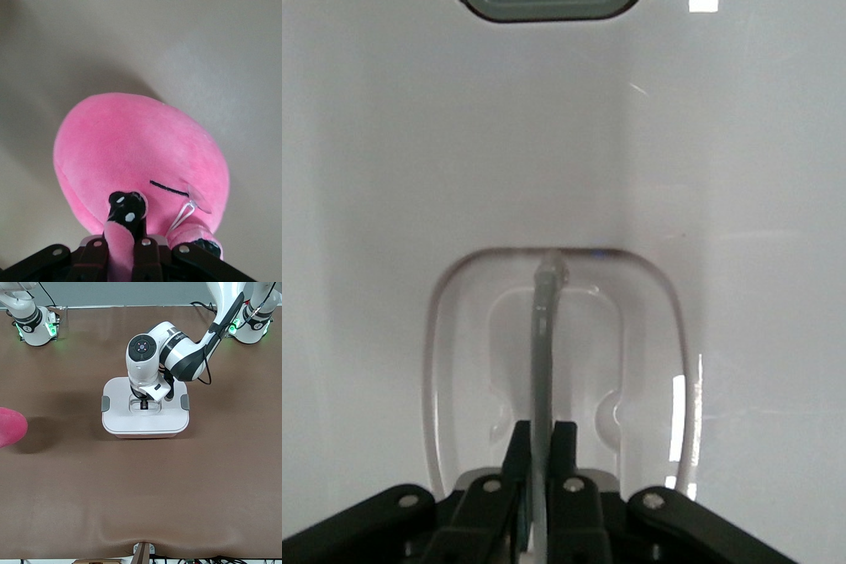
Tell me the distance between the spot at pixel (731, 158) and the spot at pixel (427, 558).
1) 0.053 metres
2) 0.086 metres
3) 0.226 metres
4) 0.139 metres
4)
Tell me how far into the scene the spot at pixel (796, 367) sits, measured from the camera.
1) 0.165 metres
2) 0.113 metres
1)
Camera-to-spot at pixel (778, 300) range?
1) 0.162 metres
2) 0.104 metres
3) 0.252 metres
1)
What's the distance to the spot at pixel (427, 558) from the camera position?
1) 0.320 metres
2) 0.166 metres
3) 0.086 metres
3)
